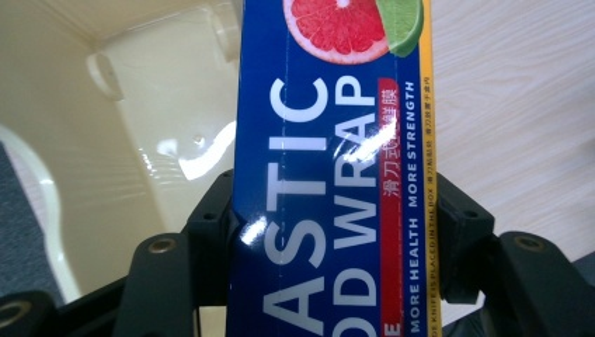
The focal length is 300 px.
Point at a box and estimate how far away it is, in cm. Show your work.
Location: (333, 277)
Endpoints: (236, 168), (434, 168)
Size in pixels = 434 - 236 = 198 px
Actual size ≈ 5.3 cm
Distance = focal length × actual size / size in pixels = 300 × 5.3 / 198 = 8.0 cm
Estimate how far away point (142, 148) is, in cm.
33.5
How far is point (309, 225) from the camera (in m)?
0.078
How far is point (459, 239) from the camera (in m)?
0.072
